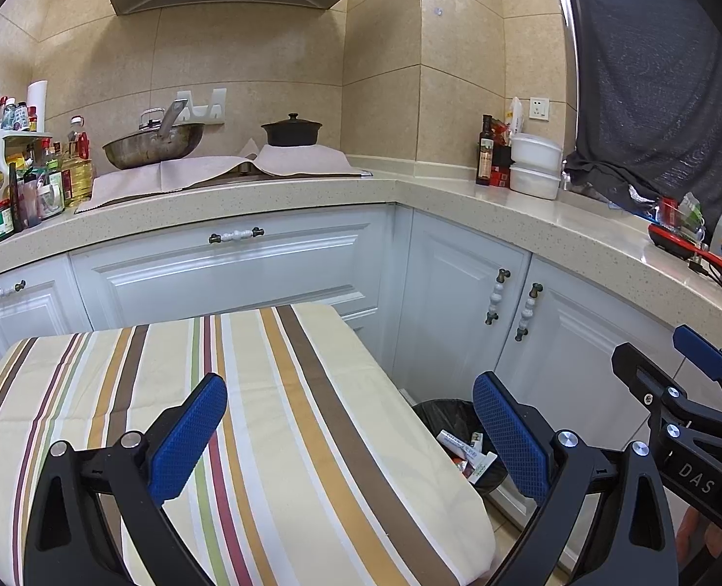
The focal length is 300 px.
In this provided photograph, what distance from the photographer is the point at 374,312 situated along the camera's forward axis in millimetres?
906

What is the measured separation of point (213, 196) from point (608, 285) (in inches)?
27.54

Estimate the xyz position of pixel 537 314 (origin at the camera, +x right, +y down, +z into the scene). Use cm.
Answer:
(32.7, 3.9, 48.8)

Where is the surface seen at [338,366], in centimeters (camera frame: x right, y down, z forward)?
(-3.3, 10.5, 42.4)

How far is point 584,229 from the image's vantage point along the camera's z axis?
40.0cm

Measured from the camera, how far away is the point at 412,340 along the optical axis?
85.3 cm

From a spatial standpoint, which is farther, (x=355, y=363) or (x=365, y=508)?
(x=355, y=363)

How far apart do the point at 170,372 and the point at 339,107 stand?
1.19 metres

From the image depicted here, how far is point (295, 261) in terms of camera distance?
69.9 centimetres

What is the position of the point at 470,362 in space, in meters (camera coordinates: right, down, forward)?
(0.257, 0.162, 0.659)

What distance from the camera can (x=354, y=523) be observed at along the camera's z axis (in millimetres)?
218

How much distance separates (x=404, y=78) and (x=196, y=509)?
3.567 ft

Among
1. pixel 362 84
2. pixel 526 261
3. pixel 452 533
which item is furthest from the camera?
pixel 362 84

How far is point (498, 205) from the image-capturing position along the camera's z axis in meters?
0.49

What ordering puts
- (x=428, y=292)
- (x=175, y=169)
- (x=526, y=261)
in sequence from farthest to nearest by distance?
1. (x=428, y=292)
2. (x=175, y=169)
3. (x=526, y=261)

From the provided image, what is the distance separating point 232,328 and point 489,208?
1.665ft

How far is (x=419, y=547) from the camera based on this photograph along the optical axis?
194 mm

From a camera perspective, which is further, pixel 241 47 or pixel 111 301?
pixel 241 47

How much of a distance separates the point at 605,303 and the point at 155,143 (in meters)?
0.98

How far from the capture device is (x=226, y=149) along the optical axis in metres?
0.96

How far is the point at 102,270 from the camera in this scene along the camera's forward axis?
17.99 inches

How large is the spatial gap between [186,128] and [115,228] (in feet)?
1.12

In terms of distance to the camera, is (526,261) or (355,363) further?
(526,261)
